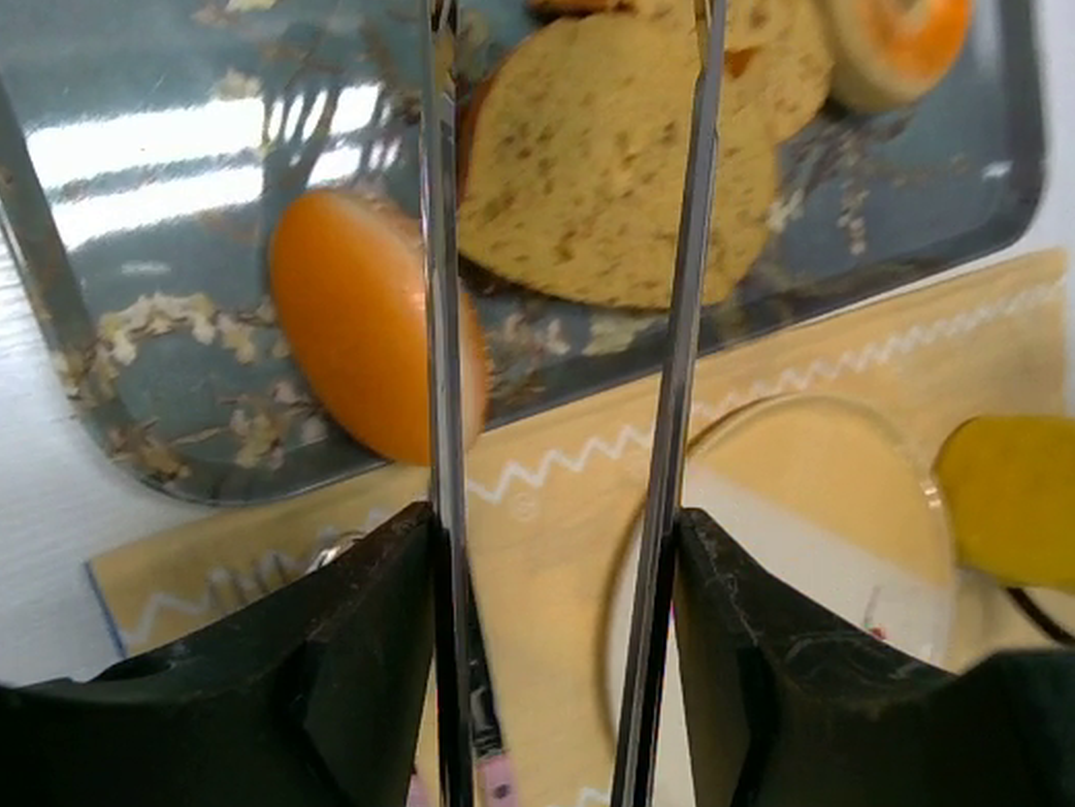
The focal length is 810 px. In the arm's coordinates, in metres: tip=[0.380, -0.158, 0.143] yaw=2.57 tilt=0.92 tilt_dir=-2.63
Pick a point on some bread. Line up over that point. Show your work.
Bread: pixel (570, 207)
Going straight down, the gripper lands at: (383, 457)
Gap right in the picture ≈ 0.060 m
Gap up in the picture ≈ 0.077 m
Picture right, in the arm's axes = (cos(yaw), sin(yaw)) = (cos(2.57), sin(2.57)) = (-0.841, 0.541)
Picture up, in the arm's axes = (-sin(yaw), cos(yaw)) = (-0.541, -0.841)
Move = gap right × picture right + gap up × picture up = 0.060 × (-0.841, 0.541) + 0.077 × (-0.541, -0.841) = (-0.092, -0.032) m
Goal = tip + move = (0.380, -0.158) + (-0.092, -0.032) = (0.288, -0.190) m
Length of the move = √((-0.092)² + (-0.032)²) = 0.097 m
Lined up before moving (within 0.02 m)? 0.097 ≥ 0.02, so no
